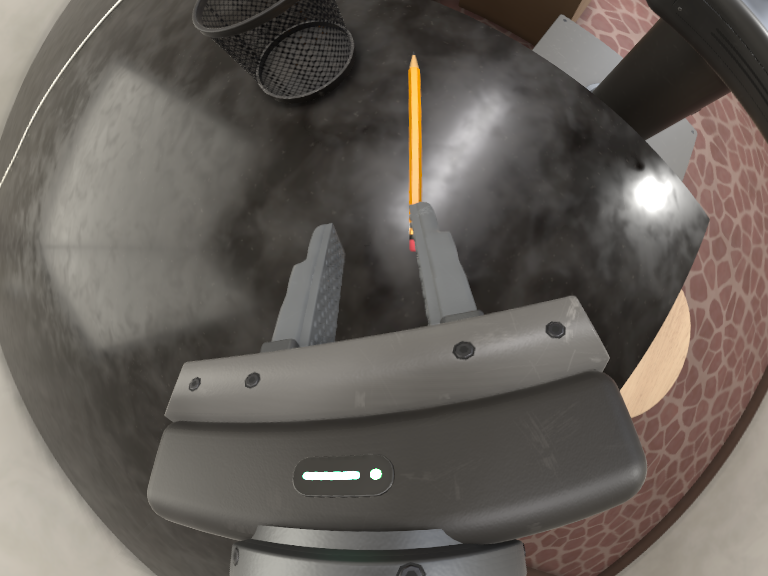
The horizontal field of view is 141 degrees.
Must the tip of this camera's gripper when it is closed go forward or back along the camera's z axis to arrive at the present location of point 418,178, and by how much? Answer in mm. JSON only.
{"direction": "forward", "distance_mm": 38}

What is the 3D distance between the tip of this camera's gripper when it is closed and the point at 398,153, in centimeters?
7.8

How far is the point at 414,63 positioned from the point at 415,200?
4.17 inches

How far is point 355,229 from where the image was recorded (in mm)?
205

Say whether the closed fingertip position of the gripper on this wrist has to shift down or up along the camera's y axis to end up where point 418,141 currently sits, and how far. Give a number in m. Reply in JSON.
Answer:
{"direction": "up", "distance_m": 0.067}

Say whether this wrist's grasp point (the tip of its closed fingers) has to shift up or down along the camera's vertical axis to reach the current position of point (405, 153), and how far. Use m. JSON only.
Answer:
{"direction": "up", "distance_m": 0.062}

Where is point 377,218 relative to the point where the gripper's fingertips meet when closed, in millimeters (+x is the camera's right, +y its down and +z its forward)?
(0, -17, 50)

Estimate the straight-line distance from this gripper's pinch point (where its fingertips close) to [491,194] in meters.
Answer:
0.09

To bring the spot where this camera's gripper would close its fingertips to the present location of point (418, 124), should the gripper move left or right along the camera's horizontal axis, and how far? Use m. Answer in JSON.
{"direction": "right", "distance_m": 0.027}

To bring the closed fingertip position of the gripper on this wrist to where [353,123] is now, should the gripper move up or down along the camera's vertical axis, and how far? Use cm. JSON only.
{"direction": "up", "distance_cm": 8.8}

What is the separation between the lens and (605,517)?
869 millimetres

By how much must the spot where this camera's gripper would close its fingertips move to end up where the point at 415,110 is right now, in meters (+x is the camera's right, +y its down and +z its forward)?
(0.025, -0.090, 0.034)

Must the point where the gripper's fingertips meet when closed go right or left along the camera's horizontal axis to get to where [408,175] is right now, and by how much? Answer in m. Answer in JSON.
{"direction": "right", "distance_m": 0.020}

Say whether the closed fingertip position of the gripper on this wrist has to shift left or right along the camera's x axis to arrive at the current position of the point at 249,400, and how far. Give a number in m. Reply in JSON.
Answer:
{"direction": "left", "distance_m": 0.027}

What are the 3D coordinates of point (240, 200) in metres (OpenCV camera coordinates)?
(-0.110, -0.067, 0.215)

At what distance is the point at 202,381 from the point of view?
7.3 cm

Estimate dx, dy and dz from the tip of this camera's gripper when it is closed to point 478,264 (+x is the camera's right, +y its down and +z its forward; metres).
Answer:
(0.065, 0.013, 0.044)

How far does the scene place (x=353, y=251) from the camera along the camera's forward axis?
20.6cm
